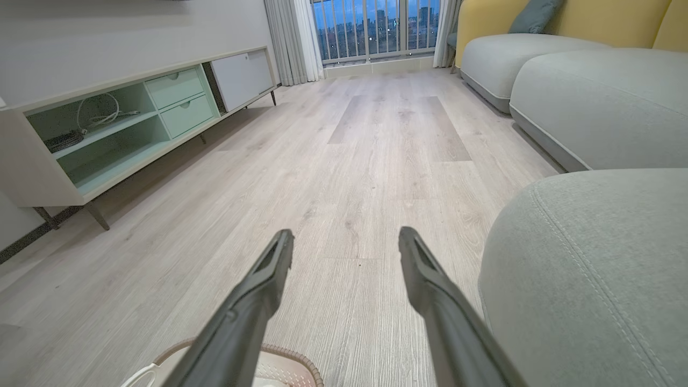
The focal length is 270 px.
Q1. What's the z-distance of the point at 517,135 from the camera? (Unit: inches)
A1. about 52.5 in

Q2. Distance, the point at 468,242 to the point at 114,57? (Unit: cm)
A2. about 191.1 cm

